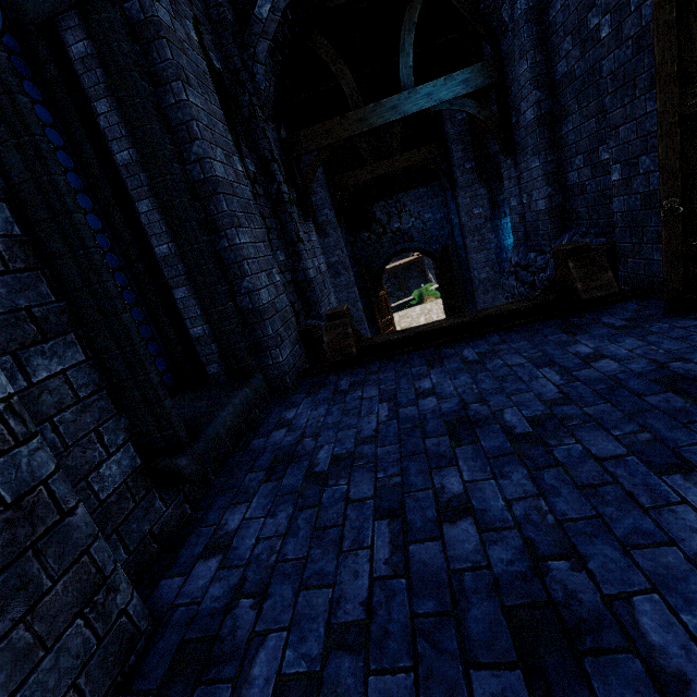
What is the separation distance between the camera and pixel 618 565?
1437 mm

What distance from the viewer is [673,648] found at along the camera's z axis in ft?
3.77

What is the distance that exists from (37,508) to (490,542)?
2.00 meters

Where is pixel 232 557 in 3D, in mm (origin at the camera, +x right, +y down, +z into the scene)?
(-698, 1255, 2098)

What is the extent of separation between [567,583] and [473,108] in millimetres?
7925

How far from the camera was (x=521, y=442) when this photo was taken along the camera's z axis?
2.32 metres

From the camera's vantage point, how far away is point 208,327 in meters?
3.38

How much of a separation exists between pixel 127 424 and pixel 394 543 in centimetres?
183

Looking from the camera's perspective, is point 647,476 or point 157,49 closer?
point 647,476

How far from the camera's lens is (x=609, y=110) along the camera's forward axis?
402cm

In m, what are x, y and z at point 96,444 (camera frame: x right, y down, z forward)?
(-1.47, 0.56, 2.04)

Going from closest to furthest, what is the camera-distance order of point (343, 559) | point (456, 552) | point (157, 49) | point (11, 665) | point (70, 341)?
1. point (11, 665)
2. point (456, 552)
3. point (343, 559)
4. point (70, 341)
5. point (157, 49)

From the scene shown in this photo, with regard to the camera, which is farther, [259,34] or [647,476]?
[259,34]

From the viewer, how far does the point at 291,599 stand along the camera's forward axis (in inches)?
67.7

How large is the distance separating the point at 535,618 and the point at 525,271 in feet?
22.9

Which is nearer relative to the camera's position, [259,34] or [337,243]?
[259,34]

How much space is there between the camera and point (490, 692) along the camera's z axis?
3.87 ft

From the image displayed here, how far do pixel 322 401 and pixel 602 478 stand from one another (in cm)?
264

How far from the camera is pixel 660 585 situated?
133cm

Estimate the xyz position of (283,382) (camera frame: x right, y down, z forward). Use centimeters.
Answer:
(-83, 44, 449)

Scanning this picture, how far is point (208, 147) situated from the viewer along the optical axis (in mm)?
3816

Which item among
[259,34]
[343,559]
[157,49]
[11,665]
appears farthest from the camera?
[259,34]

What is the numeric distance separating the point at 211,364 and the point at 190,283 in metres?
0.80
